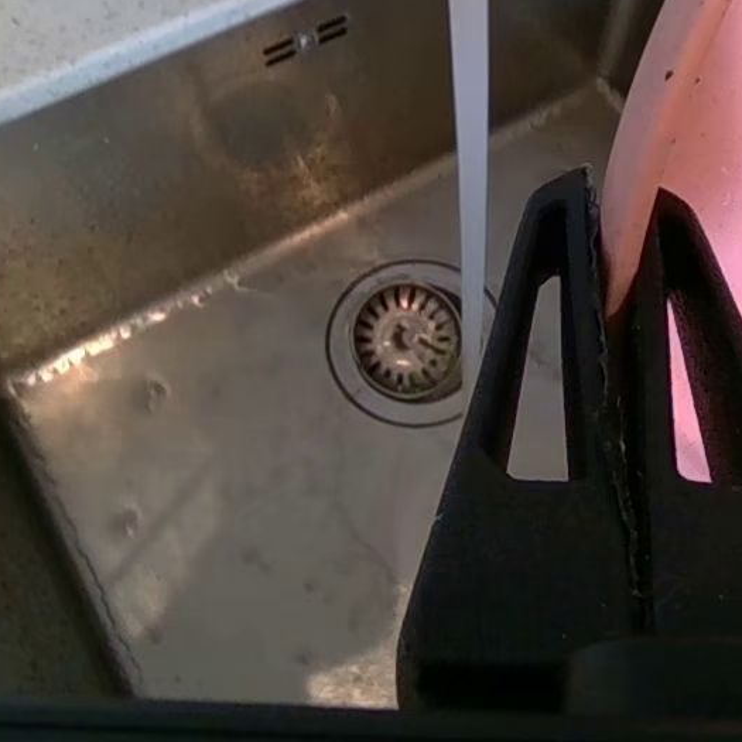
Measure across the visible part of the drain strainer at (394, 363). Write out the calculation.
Real size ≈ 11.5 cm
Edge pixels: (393, 263), (396, 423)
Apparent size = √((396 − 393)² + (423 − 263)²) = 160 px
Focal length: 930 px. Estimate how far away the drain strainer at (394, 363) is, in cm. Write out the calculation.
Depth = focal length × real size ÷ apparent size = 930 × 11.5 ÷ 160 = 66.8 cm
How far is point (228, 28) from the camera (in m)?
0.47
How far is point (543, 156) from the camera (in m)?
0.72
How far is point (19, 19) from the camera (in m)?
0.44
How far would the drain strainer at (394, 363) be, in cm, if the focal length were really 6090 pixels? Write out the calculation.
Depth = focal length × real size ÷ apparent size = 6090 × 11.5 ÷ 160 = 437.7 cm
